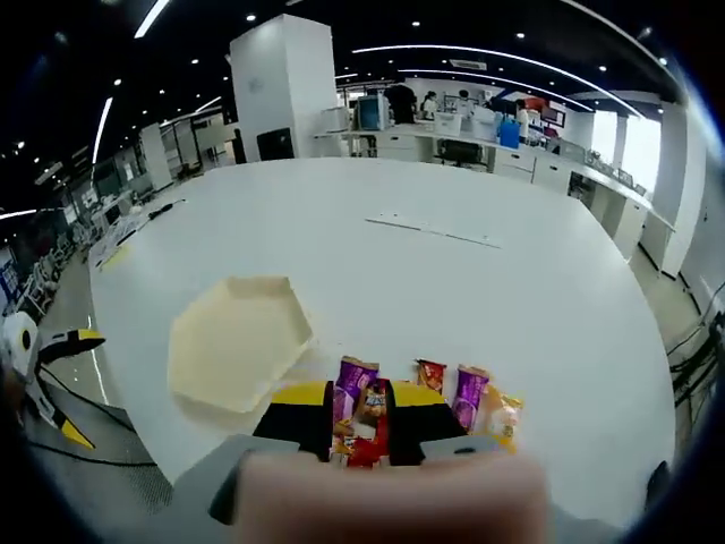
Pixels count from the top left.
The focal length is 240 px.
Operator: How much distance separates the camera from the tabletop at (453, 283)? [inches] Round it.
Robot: Roughly 13 in.
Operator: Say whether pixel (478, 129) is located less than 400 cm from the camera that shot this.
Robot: Yes.
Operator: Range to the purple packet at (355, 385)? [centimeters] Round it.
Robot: That's 21 cm.
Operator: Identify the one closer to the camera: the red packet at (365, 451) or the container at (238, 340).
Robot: the red packet
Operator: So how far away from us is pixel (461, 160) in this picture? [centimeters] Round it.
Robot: Roughly 273 cm from the viewpoint.
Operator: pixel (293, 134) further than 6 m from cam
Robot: No.
